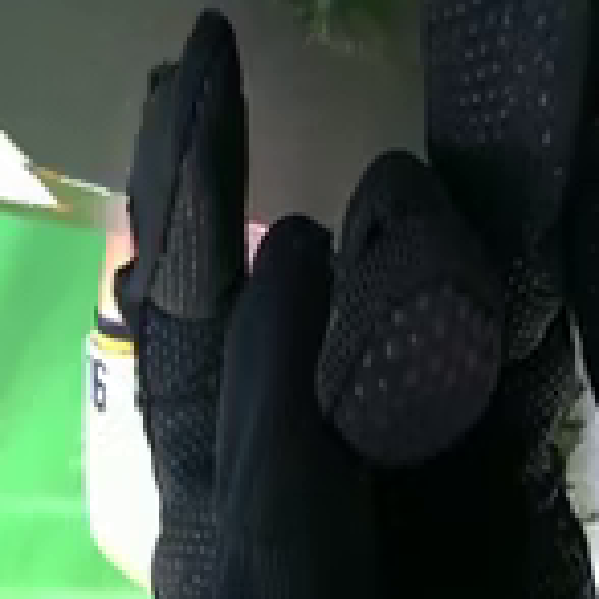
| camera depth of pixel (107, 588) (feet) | 4 |
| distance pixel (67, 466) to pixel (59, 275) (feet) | 1 |
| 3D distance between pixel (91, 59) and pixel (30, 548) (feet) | 4 |
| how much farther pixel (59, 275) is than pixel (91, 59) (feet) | 3 |
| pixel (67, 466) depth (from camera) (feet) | 4 |
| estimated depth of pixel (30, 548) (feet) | 4 |
